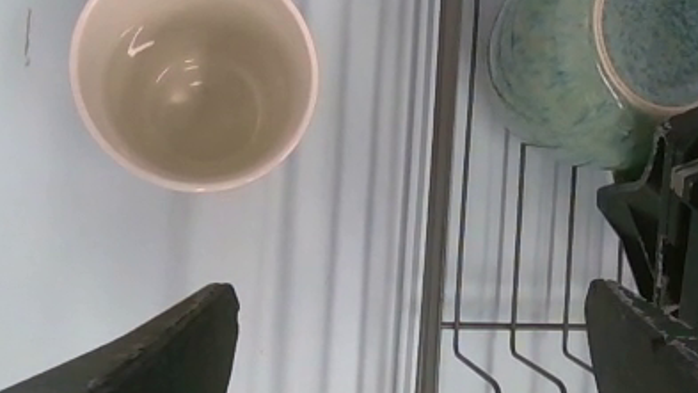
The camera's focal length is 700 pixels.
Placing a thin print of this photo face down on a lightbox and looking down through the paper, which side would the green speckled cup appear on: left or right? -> left
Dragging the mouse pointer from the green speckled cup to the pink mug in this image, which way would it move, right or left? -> left
